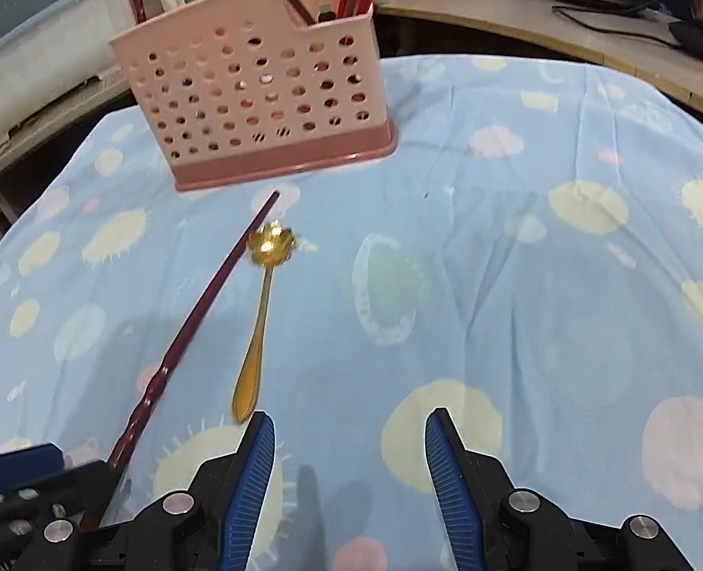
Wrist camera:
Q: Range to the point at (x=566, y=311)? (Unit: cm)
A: 17.6 centimetres
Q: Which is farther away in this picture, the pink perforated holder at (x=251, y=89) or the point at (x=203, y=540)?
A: The pink perforated holder at (x=251, y=89)
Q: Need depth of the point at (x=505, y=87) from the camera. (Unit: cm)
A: 33.8 centimetres
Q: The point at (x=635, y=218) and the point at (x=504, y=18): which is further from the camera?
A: The point at (x=504, y=18)
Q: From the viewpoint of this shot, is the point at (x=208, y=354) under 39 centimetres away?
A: Yes
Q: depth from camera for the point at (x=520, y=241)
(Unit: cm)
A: 21.1 centimetres
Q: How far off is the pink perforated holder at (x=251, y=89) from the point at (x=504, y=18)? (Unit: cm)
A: 46.9 centimetres
